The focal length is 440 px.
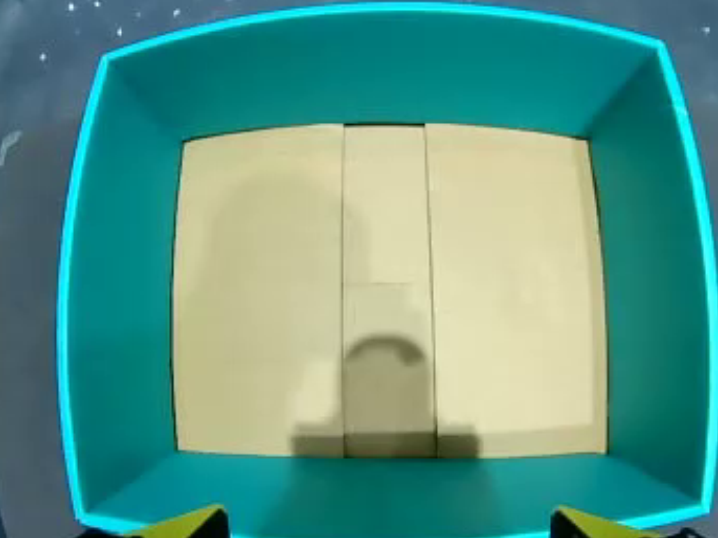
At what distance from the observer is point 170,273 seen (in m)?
0.35

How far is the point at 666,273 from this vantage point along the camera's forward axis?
0.23 metres

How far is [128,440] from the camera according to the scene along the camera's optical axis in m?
0.26

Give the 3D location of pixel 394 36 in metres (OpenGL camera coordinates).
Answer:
(0.018, 0.149, -0.254)

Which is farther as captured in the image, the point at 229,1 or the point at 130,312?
the point at 229,1

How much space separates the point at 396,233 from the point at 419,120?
9.9 centimetres

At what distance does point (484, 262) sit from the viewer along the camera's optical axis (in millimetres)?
333

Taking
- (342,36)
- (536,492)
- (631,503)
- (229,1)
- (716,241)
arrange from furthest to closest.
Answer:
1. (229,1)
2. (716,241)
3. (342,36)
4. (536,492)
5. (631,503)

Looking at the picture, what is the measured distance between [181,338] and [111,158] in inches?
6.17

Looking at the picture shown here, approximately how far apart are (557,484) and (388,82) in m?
0.30

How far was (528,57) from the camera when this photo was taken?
0.26 m

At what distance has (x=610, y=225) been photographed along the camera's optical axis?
1.031 ft

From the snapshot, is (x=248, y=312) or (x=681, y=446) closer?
(x=681, y=446)

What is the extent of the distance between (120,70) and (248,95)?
100 millimetres

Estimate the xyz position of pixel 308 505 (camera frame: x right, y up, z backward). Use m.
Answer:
(-0.031, -0.132, -0.224)

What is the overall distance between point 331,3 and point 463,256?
29.0cm

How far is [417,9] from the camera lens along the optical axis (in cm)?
22.9

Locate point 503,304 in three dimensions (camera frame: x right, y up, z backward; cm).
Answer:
(11.0, -2.5, -32.6)

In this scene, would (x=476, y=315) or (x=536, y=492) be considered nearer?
(x=536, y=492)

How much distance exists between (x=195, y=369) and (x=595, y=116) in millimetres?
383

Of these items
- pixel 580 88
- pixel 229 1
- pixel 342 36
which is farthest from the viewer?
pixel 229 1

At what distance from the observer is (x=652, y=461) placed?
229mm

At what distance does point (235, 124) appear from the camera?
0.35 m
